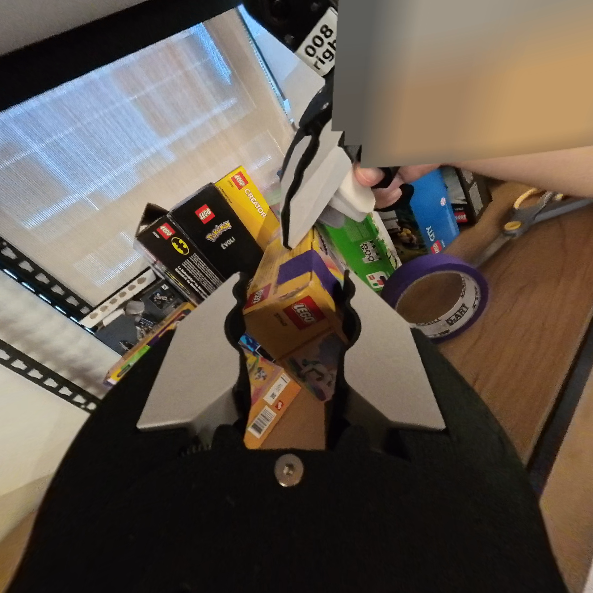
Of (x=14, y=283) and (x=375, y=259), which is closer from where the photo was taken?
(x=375, y=259)

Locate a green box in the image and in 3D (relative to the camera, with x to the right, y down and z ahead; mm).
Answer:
[362,244], at (94, -74, 351)

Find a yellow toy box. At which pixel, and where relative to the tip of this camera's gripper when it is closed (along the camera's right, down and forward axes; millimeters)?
[288, 308], offset (-3, 20, -35)

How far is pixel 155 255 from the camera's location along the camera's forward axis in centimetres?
29.8

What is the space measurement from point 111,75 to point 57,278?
1.365 feet

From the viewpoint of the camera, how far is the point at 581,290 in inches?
8.99

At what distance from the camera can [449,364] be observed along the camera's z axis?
0.078 meters

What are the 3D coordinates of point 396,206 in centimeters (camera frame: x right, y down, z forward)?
(9.7, -8.7, 24.0)

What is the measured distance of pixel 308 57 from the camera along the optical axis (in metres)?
0.192

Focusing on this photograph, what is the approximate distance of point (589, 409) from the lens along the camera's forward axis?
0.189 meters

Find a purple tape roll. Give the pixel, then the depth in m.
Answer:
[439,298], 0.316 m

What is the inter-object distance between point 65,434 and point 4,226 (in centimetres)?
42.2

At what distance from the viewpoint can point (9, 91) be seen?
1.367 ft

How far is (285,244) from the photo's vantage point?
15.9cm

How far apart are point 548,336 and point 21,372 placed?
30.59 inches

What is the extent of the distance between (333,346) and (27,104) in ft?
2.247

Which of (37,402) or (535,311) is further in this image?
(37,402)

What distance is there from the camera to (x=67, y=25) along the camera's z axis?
0.431 metres

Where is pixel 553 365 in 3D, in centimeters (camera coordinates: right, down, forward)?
(20.5, 5.5, 19.8)

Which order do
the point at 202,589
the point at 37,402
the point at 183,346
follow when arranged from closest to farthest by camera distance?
1. the point at 202,589
2. the point at 183,346
3. the point at 37,402
